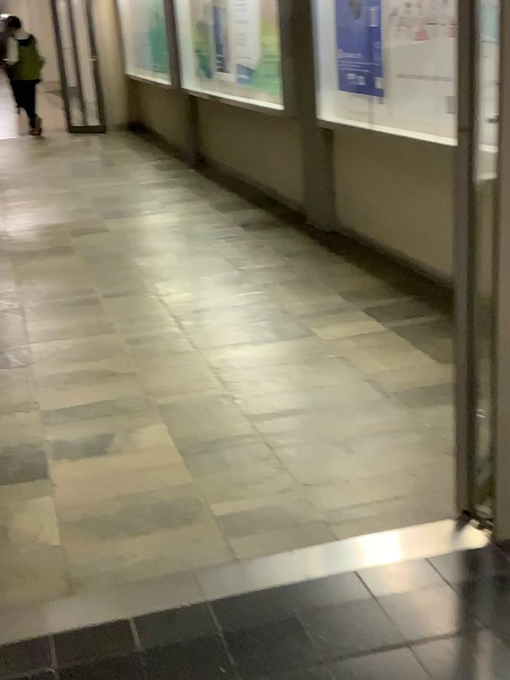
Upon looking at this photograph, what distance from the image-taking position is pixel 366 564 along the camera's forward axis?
2.67m

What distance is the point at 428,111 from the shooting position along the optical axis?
4876 millimetres

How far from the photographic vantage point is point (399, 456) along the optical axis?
333cm

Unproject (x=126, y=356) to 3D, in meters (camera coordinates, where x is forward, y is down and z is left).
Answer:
(4.53, 0.08, 0.58)

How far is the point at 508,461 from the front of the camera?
279 centimetres

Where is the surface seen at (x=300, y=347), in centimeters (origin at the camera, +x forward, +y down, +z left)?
(450, 3, -20)

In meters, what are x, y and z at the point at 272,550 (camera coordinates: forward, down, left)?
(2.78, 0.59, -0.05)

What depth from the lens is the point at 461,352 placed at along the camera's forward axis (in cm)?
276

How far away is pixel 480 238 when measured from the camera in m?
2.66

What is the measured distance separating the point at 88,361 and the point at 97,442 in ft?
3.09

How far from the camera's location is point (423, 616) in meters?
2.43

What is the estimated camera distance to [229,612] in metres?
2.50

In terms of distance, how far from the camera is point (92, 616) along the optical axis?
2.53m
